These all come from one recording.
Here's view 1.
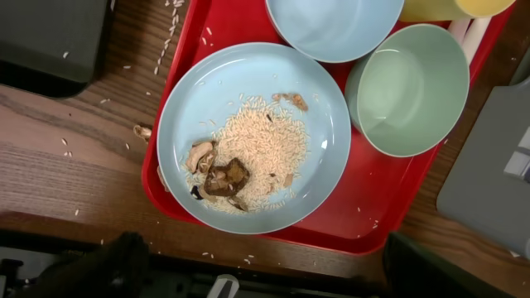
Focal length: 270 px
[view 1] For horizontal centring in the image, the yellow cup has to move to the left.
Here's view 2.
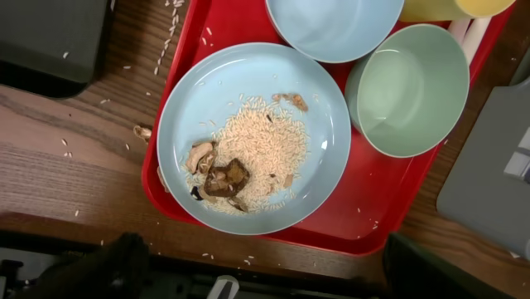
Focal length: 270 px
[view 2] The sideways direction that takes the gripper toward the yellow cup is right.
